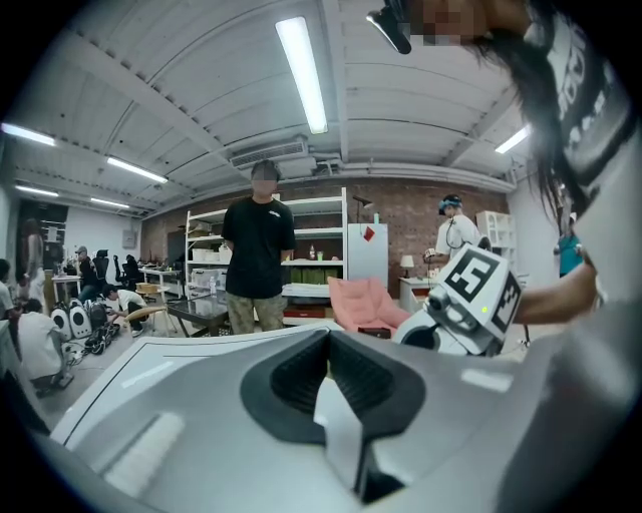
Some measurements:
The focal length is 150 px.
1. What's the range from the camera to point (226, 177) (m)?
approx. 2.93 m
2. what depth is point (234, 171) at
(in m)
approx. 2.76 m
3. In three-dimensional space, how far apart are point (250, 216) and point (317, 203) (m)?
approx. 1.29 m
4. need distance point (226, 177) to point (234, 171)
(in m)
approx. 0.37 m
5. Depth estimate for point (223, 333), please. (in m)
approx. 1.31 m
